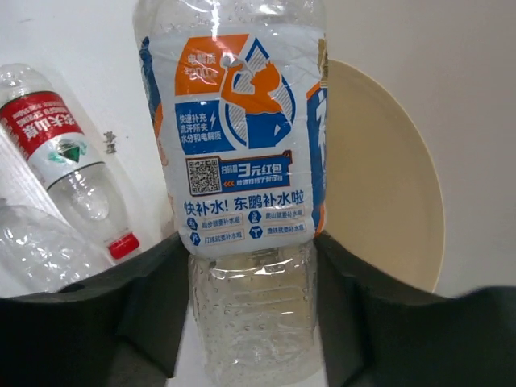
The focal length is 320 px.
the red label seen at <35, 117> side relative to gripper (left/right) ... left
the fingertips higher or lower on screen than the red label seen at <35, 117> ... lower
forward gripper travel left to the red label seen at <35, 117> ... 17.4 cm
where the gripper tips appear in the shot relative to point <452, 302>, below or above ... above
